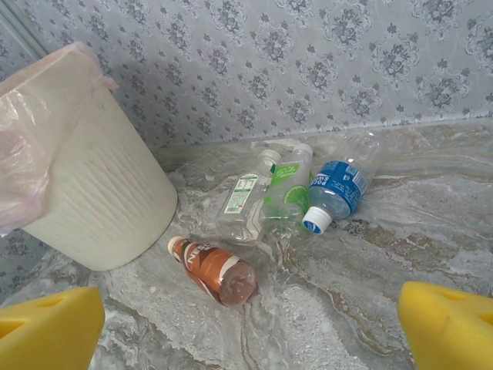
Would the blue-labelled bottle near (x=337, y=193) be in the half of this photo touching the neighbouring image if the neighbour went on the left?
no
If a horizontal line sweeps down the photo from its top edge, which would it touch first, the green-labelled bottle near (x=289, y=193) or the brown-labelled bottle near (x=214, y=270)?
the green-labelled bottle
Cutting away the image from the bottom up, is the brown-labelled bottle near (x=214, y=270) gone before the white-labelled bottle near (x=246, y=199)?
yes
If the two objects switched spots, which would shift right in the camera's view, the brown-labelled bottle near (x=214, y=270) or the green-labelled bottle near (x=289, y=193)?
the brown-labelled bottle
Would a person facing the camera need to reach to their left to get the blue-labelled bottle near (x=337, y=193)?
yes
